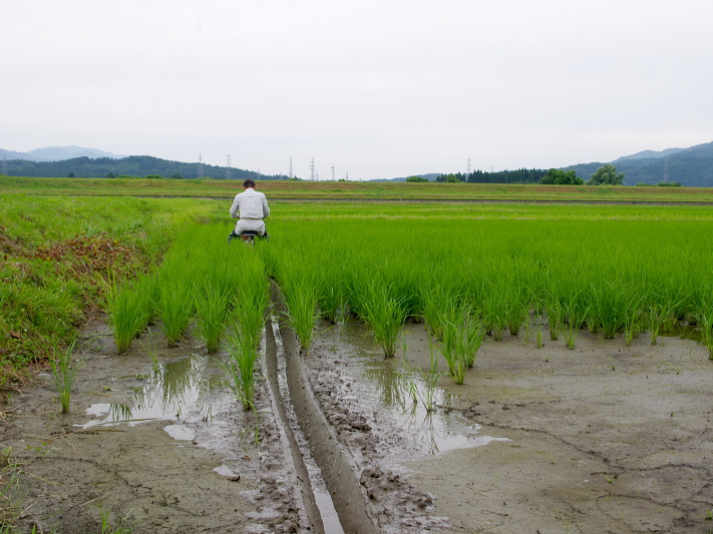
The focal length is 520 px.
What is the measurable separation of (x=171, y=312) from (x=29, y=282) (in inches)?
69.4

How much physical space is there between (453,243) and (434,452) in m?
6.05

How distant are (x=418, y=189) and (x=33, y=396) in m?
51.1

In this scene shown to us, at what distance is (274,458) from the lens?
238 centimetres

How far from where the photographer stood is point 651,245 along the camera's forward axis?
324 inches

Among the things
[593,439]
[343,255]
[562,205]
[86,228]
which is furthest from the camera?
[562,205]

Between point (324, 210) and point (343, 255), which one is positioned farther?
point (324, 210)

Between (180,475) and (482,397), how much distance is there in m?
1.80

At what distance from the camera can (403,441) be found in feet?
8.45

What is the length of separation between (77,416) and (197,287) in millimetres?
1981

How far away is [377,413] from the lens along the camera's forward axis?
2938 millimetres

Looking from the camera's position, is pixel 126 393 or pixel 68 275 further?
pixel 68 275

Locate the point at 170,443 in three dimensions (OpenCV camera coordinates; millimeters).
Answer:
(-916, 872, 2546)

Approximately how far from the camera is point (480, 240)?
871 cm

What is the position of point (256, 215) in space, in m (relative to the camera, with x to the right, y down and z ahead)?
(-1.64, -0.84, 8.45)

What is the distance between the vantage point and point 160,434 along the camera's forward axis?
8.69 feet

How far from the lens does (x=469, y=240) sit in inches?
341

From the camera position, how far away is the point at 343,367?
377 centimetres

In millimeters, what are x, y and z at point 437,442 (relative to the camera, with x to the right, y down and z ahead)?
(404, 871, 2564)

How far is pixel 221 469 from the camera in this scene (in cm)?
228

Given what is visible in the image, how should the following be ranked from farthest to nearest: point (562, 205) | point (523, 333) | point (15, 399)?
point (562, 205) → point (523, 333) → point (15, 399)

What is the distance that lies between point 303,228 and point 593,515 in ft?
33.5

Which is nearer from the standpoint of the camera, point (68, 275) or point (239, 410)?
point (239, 410)
